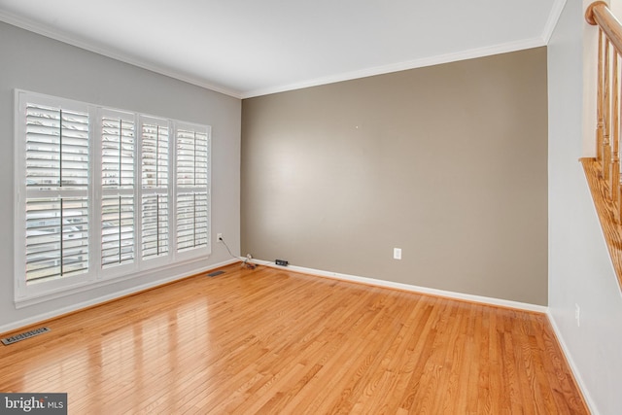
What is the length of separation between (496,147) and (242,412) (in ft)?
10.1

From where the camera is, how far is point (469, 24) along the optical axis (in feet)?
8.53

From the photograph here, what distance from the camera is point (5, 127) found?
8.04 ft

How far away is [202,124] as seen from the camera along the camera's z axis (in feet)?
13.4

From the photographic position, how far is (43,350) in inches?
89.1

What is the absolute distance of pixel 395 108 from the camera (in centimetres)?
352

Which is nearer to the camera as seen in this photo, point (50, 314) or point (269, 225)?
point (50, 314)

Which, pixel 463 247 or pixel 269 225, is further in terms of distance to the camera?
pixel 269 225

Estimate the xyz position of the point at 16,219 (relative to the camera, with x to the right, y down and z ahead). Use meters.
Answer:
(-2.40, 0.09, 2.51)

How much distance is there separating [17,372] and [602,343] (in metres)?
3.36

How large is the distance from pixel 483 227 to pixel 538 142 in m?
0.92

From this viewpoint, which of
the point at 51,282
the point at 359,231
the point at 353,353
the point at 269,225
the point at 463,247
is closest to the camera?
the point at 353,353

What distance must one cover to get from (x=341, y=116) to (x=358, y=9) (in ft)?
5.13

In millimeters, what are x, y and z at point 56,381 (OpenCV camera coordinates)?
(-1564, 1071, 1900)

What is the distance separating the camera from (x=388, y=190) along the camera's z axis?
3.60 m

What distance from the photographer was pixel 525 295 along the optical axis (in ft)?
9.64

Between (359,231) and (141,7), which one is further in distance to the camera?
(359,231)

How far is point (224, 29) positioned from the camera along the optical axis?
268 centimetres

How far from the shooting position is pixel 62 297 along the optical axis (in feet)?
9.32

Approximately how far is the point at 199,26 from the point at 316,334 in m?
2.77

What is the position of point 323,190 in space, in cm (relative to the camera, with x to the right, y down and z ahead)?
(16, -22, 407)

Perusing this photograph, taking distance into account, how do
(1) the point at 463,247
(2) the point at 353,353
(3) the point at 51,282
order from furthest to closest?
(1) the point at 463,247, (3) the point at 51,282, (2) the point at 353,353

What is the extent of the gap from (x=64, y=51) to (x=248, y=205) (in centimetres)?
270
